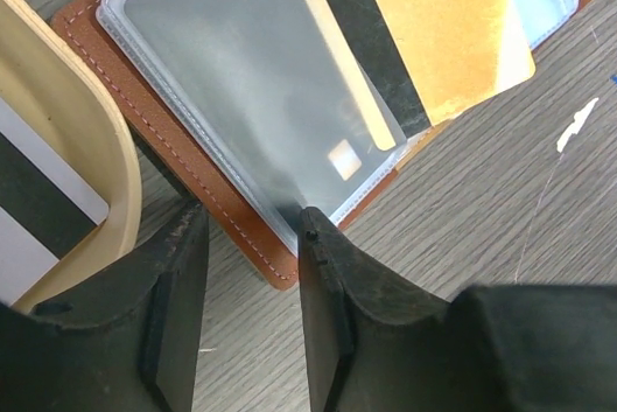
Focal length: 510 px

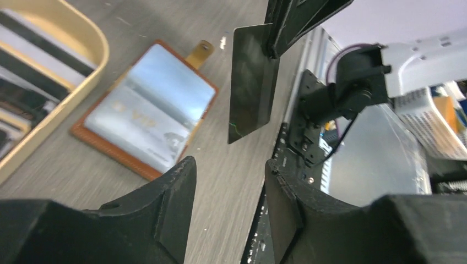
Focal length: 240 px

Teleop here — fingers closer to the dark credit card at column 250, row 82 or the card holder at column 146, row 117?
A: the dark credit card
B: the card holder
A: the dark credit card
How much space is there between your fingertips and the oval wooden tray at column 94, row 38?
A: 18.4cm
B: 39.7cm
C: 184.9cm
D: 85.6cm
A: 18.4cm
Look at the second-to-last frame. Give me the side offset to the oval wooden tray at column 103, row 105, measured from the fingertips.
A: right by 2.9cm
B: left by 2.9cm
B: left by 2.9cm
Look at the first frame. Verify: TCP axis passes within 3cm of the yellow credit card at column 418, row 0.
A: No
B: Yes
A: No
